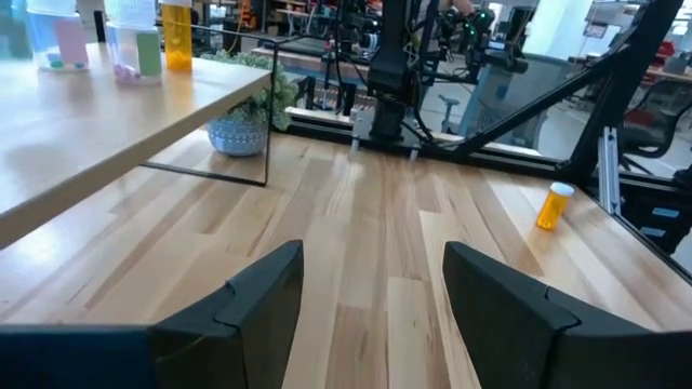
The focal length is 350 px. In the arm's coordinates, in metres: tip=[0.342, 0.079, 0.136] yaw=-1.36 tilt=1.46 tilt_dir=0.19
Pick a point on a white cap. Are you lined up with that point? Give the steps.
White cap: at (560, 188)
Spot straight below the gripper: below the picture
Gap right in the picture ≈ 0.279 m
Gap up in the picture ≈ 0.322 m
Picture right, in the arm's axes = (cos(yaw), sin(yaw)) = (cos(-1.36), sin(-1.36)) = (0.209, -0.978)
Picture up, in the arm's axes = (-sin(yaw), cos(yaw)) = (0.978, 0.209)
Move = gap right × picture right + gap up × picture up = 0.279 × (0.209, -0.978) + 0.322 × (0.978, 0.209) = (0.373, -0.206) m
New position = tip + move = (0.342, 0.079) + (0.373, -0.206) = (0.715, -0.127) m
Distance to move = √(0.373² + (-0.206)²) = 0.426 m
Lined up (within 0.02 m)? 0.426 ≥ 0.02, so no
